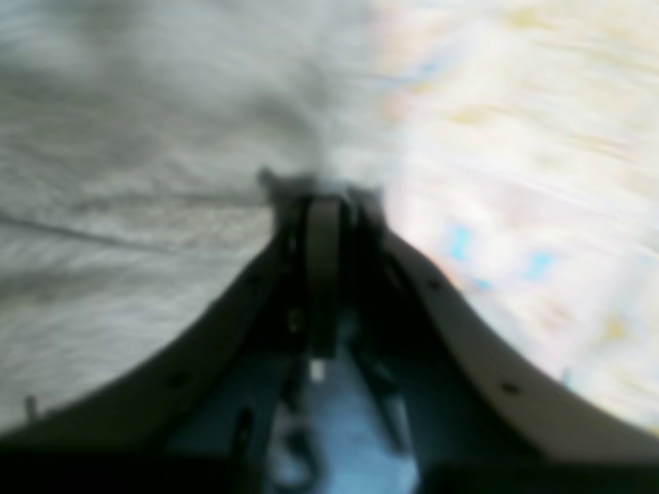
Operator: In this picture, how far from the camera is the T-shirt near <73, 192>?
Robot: About 0.132 m
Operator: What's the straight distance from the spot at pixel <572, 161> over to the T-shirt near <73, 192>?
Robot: About 0.171 m
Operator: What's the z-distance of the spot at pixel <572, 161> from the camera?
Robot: About 0.124 m
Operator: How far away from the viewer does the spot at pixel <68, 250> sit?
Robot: About 0.136 m
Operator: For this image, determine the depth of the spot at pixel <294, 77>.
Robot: About 0.124 m
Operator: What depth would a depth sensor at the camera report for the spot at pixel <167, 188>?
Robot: About 0.131 m
